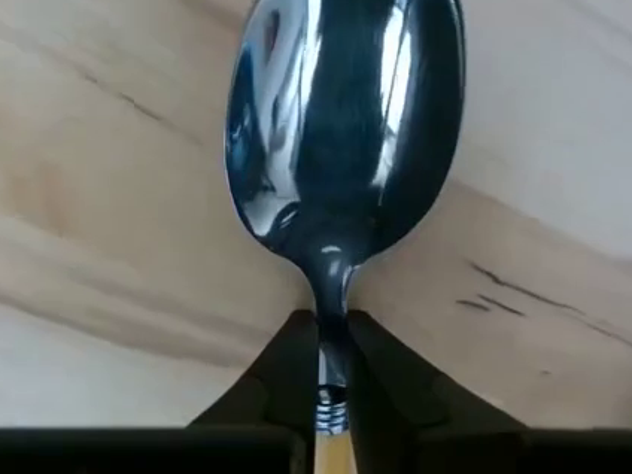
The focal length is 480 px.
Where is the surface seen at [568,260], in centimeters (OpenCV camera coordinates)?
(5.8, 0.5, 11.5)

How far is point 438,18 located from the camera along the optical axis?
0.087 metres

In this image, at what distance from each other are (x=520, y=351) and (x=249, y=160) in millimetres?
83

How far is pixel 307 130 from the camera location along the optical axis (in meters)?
0.089

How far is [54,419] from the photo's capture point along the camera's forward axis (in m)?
0.105

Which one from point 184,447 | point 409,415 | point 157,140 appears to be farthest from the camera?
point 157,140

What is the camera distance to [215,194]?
9.4 centimetres

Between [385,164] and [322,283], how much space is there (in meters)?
0.027

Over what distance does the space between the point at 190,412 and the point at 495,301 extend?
76mm

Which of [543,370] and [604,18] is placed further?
[543,370]

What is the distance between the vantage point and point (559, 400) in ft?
0.431

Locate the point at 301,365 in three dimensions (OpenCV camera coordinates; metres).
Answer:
(-0.002, 0.021, 0.078)

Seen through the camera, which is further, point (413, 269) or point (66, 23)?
point (413, 269)

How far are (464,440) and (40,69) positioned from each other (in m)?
0.086

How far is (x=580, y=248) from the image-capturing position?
4.52 inches

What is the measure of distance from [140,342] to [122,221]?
0.028 meters

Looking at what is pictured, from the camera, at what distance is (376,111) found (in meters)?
0.090

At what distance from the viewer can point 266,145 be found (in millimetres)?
89

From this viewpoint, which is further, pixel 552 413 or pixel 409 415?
pixel 552 413

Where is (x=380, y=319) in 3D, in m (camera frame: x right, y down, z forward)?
(0.015, 0.019, 0.112)

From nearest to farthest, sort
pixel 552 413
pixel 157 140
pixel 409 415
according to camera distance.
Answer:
pixel 409 415
pixel 157 140
pixel 552 413

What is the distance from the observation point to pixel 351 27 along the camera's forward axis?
84 mm
